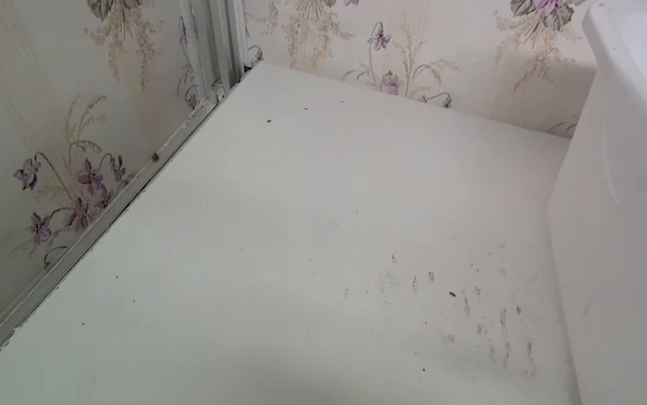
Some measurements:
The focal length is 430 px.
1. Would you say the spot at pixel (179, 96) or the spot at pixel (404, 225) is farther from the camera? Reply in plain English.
The spot at pixel (179, 96) is further away.
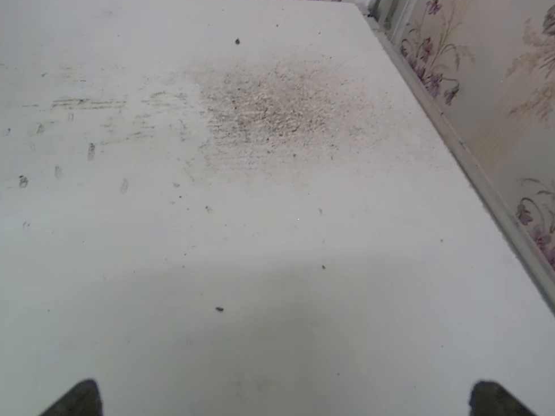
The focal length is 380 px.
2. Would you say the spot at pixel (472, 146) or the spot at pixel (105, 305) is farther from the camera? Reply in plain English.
The spot at pixel (472, 146) is further away.
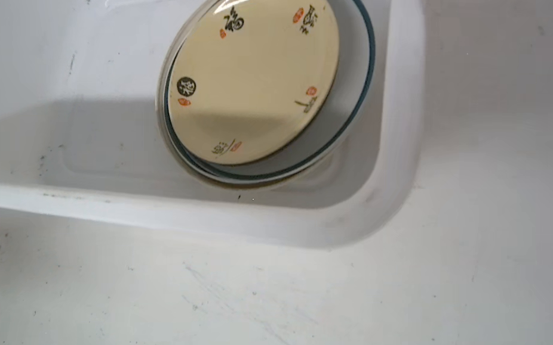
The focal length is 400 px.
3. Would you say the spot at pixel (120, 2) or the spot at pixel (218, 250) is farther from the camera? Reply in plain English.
The spot at pixel (120, 2) is further away.
